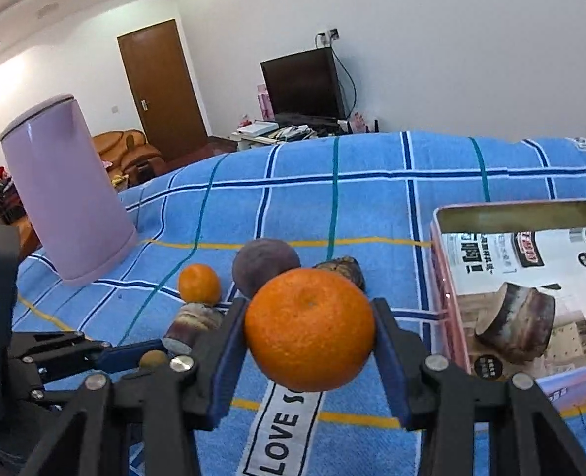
how much further back is the spot at (150, 287) compared to the big orange seen at (310, 329)
In mm, please. No need to be exact. Leave out the unit.
184
Work out how far the spot at (485, 130) is from the camera's viewpoint. In mm, please. No need to be exact. Leave out the unit.
1054
Work out how far the spot at (526, 228) is from the camera's viewpoint. In mm, please. No need to be exact. Leave out the unit.
200
Next: the spot at (226, 219) or the spot at (87, 330), which is closer to the camera?
spot at (87, 330)
Is the distance from the camera to the spot at (305, 360) greater than the distance to the spot at (277, 134)? (Y/N)
N
Please give distance of the spot at (226, 219) from the big orange seen at (310, 329). In mm, please. No need to be exact. Leave out the unit.
259
Say how far the spot at (526, 228) is from the spot at (277, 134). In mm, please. No need to be exact. Leave out the unit.
1972
